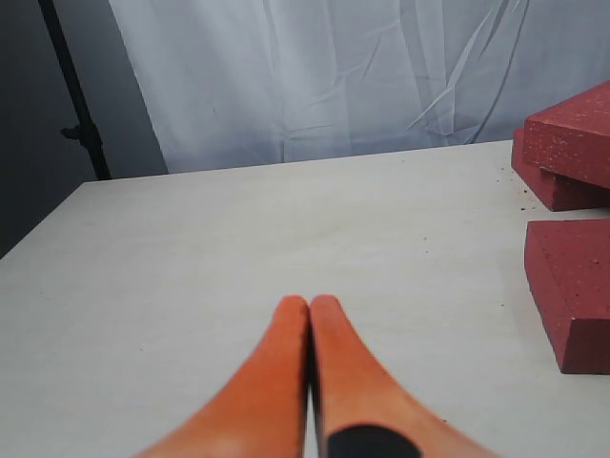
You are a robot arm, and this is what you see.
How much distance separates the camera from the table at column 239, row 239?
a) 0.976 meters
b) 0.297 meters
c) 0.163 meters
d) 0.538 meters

d) 0.538 meters

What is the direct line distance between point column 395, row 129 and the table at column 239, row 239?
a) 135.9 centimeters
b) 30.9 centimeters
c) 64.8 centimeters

b) 30.9 centimeters

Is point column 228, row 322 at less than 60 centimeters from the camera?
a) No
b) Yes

b) Yes

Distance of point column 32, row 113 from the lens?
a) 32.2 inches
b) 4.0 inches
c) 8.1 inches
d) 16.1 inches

a) 32.2 inches

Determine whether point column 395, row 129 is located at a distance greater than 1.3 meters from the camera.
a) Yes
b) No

b) No

